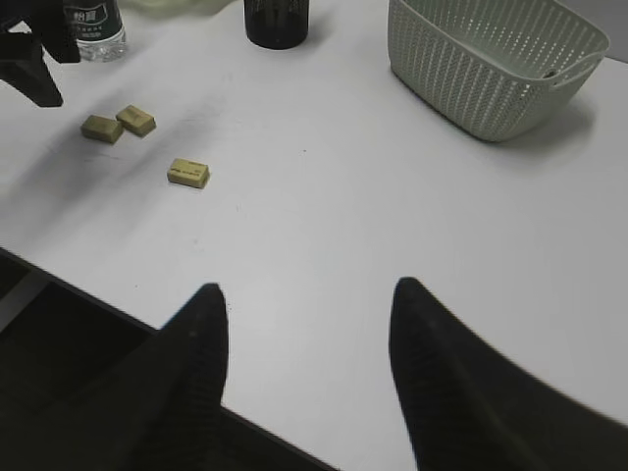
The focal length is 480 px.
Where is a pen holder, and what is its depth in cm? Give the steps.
Location: (277, 22)
Opposite edges: (244, 25), (308, 25)
Apparent size = 308 - 244 = 64 px
Real size: about 7.7 cm
Depth = focal length * real size / apparent size = 480 * 7.7 / 64 = 57.8 cm
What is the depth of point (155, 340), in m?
0.089
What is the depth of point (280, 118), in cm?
50.8
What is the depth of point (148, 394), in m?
0.073
